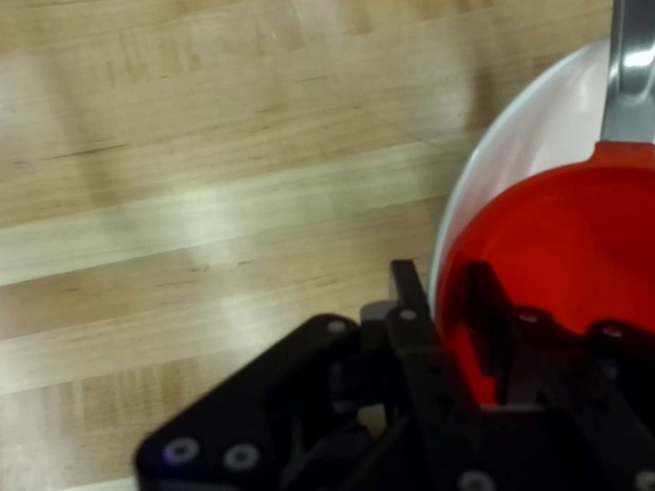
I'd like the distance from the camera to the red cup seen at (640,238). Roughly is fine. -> 17cm
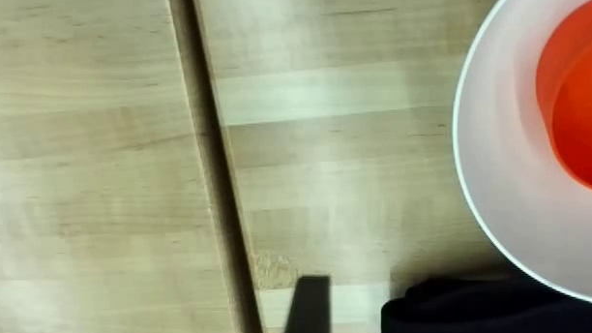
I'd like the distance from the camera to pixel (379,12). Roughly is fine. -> 38cm
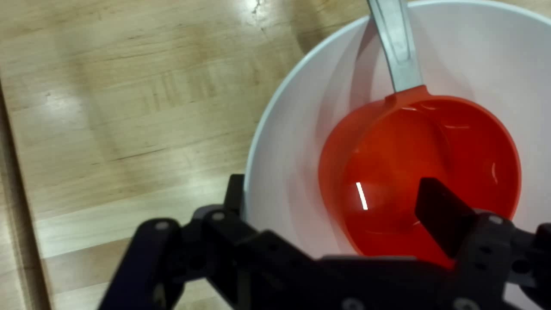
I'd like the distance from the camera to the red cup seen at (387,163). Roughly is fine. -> 20cm
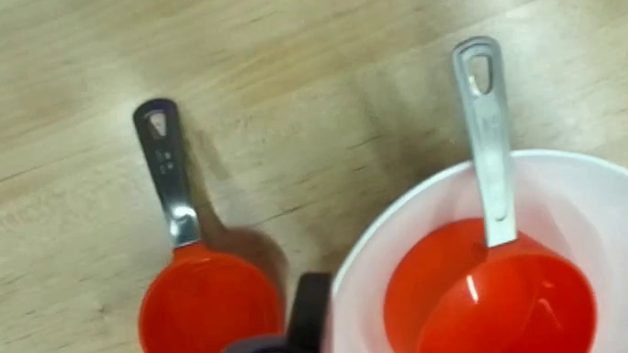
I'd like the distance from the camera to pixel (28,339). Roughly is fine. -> 34cm
